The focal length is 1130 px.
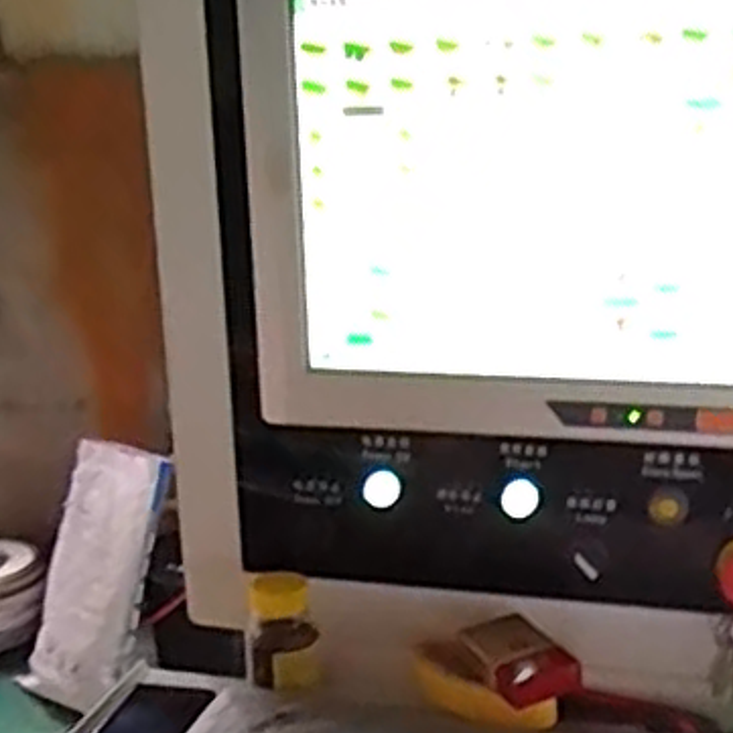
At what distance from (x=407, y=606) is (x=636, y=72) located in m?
0.422

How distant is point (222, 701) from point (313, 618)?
0.094 meters

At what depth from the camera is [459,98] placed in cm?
83.0

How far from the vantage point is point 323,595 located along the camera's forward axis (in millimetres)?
868

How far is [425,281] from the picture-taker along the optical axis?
0.859 metres

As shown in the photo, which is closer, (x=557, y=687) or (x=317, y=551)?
(x=557, y=687)

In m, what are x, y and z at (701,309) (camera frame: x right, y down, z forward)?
(0.235, -0.039, 0.797)

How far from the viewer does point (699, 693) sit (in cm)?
83.4

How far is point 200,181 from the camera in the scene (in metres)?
0.891

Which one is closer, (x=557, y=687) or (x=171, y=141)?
(x=557, y=687)

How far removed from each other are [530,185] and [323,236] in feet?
0.523

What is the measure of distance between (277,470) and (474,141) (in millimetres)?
299

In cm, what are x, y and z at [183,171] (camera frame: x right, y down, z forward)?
(-13.9, -14.7, 88.7)

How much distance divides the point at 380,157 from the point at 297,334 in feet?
0.478

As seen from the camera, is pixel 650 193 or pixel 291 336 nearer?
pixel 650 193

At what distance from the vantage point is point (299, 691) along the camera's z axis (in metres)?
0.861

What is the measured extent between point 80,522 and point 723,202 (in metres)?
2.127

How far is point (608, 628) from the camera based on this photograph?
2.773 feet

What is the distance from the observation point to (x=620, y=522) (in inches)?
32.78

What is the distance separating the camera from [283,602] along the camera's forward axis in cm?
86.7

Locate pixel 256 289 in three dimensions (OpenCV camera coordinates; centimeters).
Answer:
(-8.5, -5.9, 89.1)
